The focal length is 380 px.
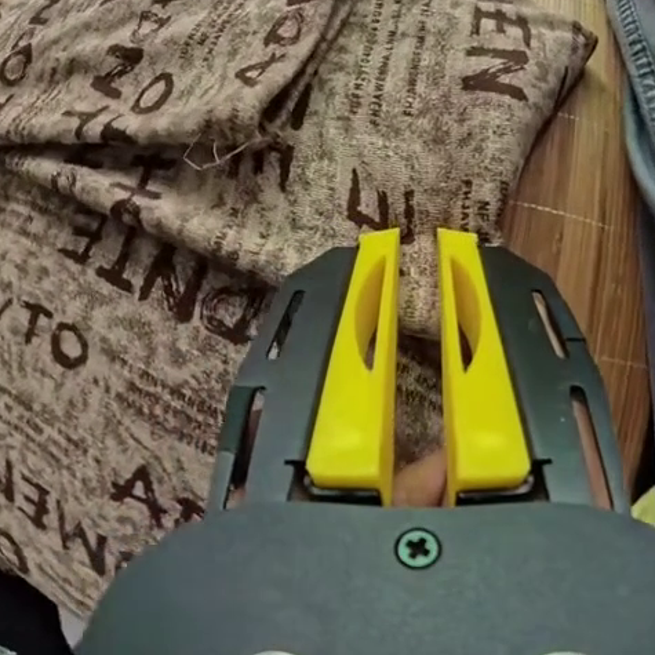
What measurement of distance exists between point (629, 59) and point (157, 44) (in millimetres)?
265

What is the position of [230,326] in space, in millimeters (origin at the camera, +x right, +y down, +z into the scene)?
(-42, 0, 169)

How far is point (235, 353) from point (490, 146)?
0.448ft

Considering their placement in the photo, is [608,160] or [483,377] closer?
[483,377]

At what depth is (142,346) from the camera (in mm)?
177

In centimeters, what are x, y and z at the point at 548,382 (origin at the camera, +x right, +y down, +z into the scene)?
(4.3, 1.2, 6.8)

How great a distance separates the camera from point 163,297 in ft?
0.577

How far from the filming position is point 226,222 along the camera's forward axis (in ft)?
0.526

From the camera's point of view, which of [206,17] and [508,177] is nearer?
[508,177]

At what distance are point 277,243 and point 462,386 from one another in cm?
10.5

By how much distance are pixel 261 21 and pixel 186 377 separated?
0.590 ft

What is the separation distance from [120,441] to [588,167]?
10.48 inches

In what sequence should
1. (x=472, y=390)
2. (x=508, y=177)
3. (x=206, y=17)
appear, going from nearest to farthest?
(x=472, y=390) < (x=508, y=177) < (x=206, y=17)

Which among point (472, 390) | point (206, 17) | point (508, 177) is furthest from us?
point (206, 17)

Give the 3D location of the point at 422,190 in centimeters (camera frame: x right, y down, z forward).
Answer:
(3.7, -5.5, 14.4)

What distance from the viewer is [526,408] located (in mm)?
66

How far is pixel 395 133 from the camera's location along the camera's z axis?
153 millimetres

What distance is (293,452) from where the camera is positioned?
2.78 inches

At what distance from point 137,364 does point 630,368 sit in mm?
230

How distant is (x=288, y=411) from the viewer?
7.6 centimetres

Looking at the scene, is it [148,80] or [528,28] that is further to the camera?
[148,80]

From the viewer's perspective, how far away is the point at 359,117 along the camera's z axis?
0.518 feet

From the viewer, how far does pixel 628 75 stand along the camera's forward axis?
13.2 cm
